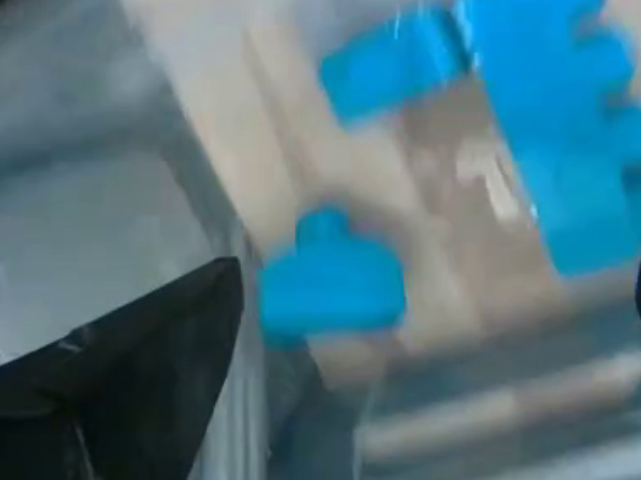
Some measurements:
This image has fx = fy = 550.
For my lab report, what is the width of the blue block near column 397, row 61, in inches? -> 1.2
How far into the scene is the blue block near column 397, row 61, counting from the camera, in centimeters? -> 21.6
